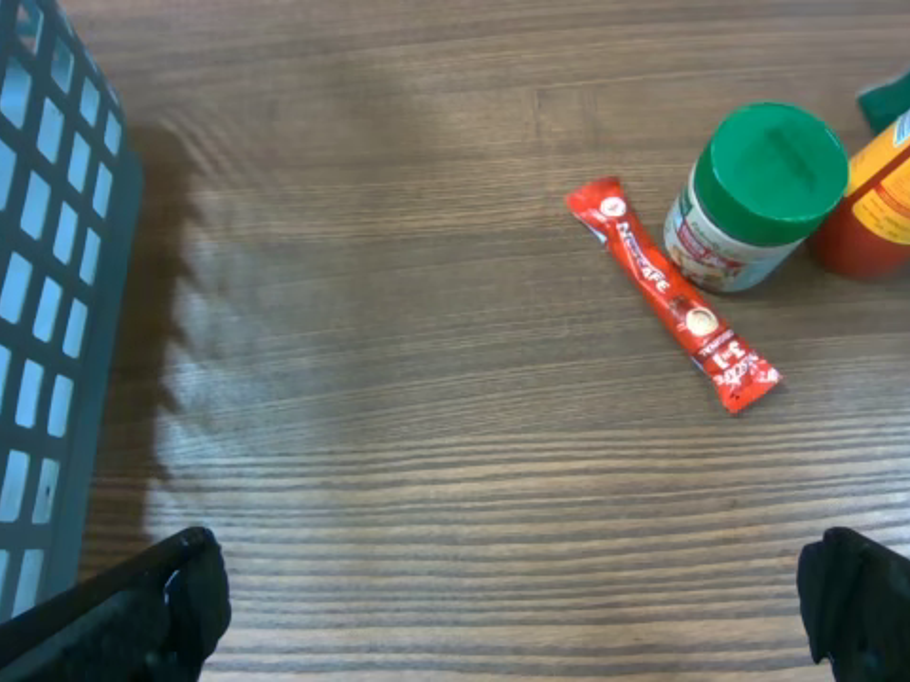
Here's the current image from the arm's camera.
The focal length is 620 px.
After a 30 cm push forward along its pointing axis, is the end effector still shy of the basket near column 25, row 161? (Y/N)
N
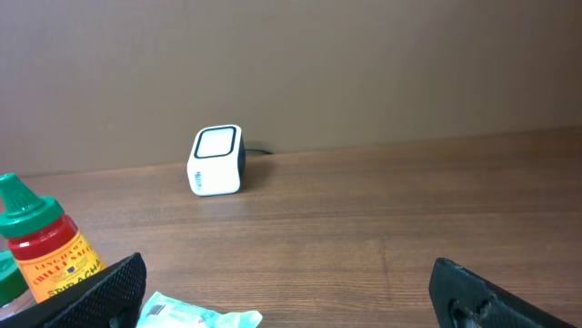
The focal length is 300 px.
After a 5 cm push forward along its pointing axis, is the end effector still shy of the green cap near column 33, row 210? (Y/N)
Y
